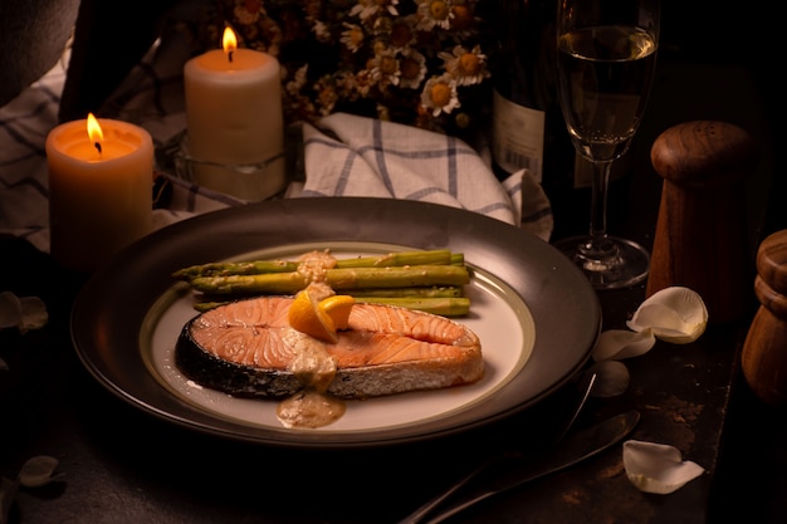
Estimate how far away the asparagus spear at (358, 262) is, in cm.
107.3
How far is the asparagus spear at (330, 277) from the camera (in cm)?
105.7
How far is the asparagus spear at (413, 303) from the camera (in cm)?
103.9
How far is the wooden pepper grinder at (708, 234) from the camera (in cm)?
104.5
